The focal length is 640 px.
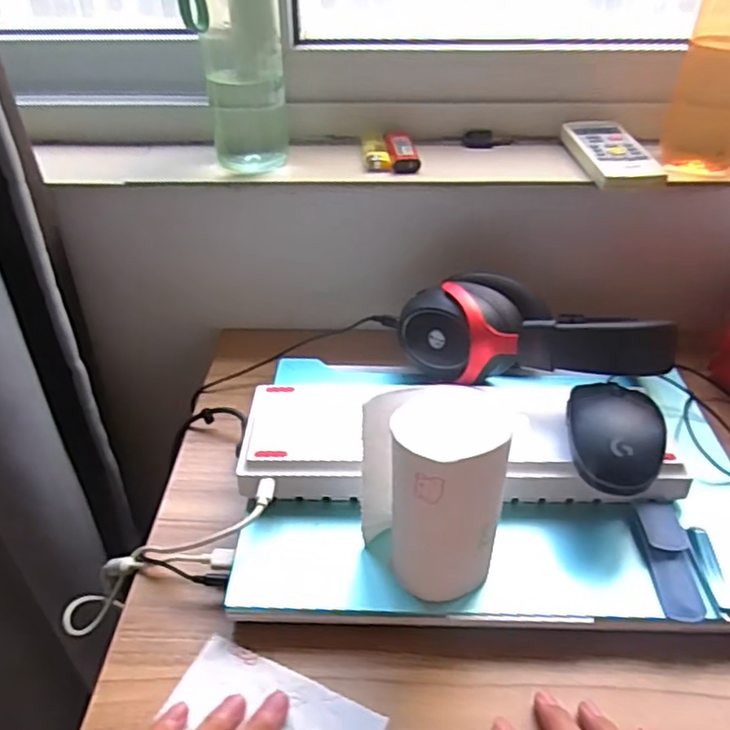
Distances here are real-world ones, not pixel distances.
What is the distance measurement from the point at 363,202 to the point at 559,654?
403mm

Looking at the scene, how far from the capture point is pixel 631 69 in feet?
1.899

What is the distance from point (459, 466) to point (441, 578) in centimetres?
8.1

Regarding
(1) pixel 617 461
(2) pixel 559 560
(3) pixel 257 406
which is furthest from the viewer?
(3) pixel 257 406

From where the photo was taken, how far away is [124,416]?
28.30 inches

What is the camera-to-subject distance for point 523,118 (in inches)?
24.73

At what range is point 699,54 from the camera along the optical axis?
54.8 centimetres

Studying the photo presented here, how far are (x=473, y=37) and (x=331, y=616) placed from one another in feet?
1.810

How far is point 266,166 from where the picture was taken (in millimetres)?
611

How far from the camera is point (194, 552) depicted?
0.432 m

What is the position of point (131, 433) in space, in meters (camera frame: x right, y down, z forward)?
(-0.263, 0.078, 0.724)

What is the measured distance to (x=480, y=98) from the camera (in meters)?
0.625

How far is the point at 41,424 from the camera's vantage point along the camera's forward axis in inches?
21.48

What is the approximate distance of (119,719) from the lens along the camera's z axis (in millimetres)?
358

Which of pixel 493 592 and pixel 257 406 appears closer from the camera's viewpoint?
pixel 493 592

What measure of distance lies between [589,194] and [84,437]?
0.506 metres

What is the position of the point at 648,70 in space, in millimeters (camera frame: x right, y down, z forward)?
(254, -263, 573)

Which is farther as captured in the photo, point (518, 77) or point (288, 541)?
point (518, 77)

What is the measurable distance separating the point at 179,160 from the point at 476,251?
30.3 cm

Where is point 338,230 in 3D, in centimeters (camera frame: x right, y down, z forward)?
(-2.6, -13.0, 61.9)

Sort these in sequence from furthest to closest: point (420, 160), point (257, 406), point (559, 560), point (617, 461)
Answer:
point (420, 160) → point (257, 406) → point (559, 560) → point (617, 461)

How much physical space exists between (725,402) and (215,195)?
0.496 meters

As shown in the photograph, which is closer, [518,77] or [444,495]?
[444,495]
